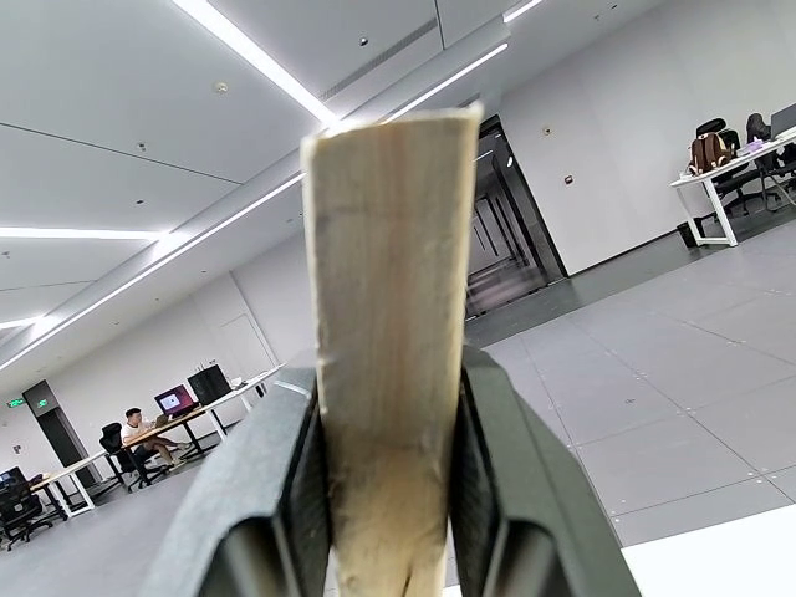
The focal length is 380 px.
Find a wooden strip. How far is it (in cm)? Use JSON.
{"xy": [388, 187], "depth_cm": 5.8}
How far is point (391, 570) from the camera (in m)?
0.07
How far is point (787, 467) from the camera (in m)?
1.01
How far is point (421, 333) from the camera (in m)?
0.06
